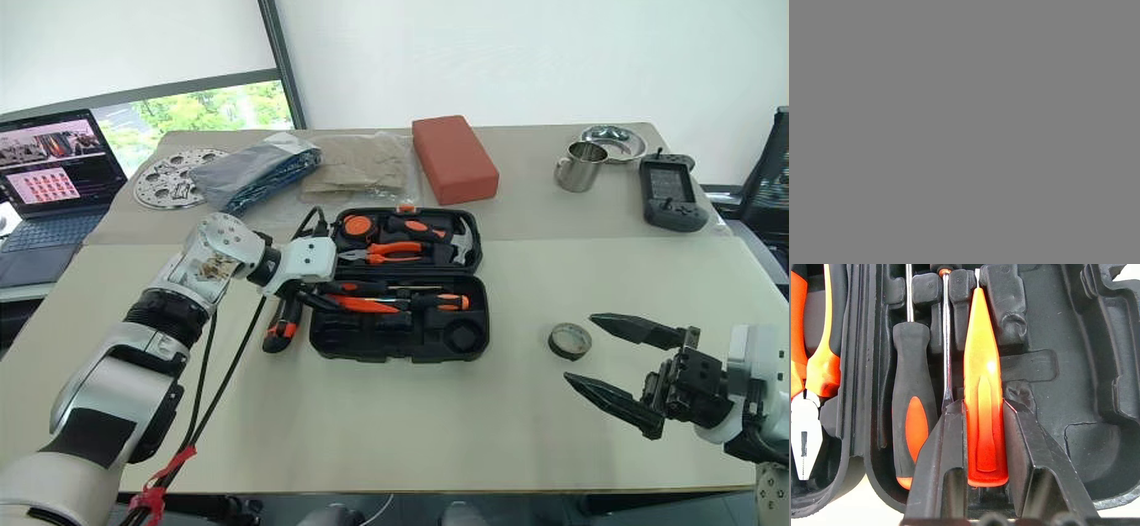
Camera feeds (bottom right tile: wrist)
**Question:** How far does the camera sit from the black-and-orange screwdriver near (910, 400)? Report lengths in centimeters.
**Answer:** 10.7

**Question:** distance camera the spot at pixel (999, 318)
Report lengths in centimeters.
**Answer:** 11.4

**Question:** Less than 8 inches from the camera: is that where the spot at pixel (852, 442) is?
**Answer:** Yes.

